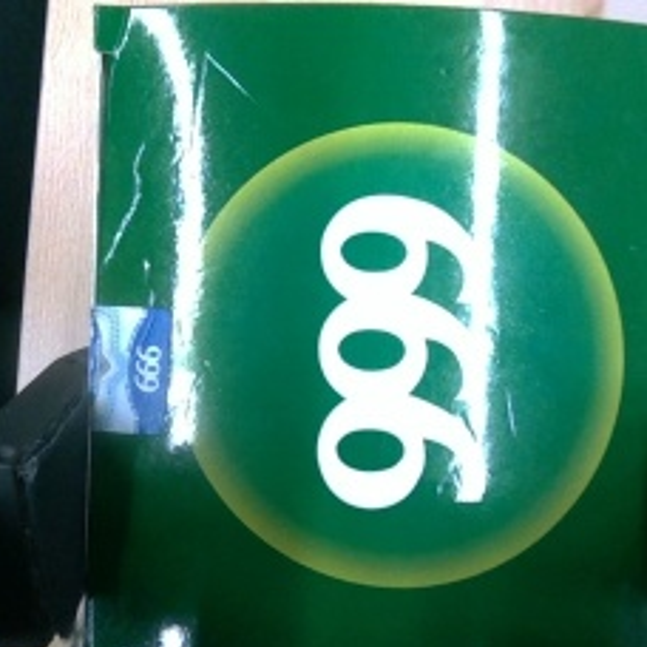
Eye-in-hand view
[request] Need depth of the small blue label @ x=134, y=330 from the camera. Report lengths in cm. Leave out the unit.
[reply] 7.6
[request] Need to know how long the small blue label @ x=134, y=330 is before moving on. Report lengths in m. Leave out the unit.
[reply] 0.015
